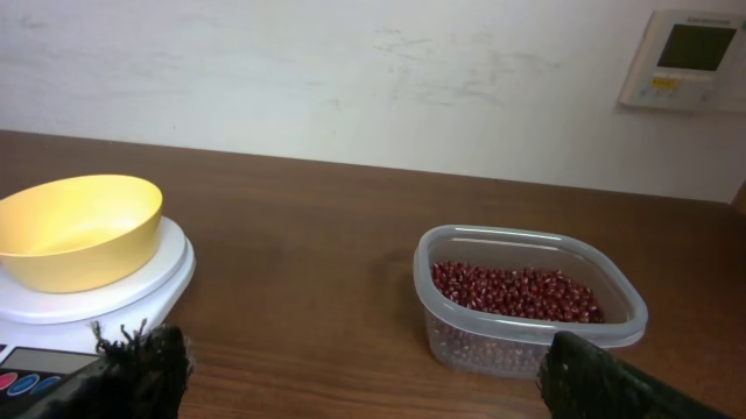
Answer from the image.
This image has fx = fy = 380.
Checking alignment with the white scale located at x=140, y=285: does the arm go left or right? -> left
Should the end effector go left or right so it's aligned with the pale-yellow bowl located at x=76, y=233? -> left
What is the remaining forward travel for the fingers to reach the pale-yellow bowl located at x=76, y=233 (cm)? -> 21.9
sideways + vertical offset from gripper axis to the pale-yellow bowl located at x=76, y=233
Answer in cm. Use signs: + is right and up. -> (-26.2, -8.7)
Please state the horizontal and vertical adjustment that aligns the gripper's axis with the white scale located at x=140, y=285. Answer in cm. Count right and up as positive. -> (-18.0, -10.5)
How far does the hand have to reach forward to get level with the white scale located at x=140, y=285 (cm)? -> 16.9
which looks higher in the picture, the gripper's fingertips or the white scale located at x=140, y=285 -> the white scale located at x=140, y=285
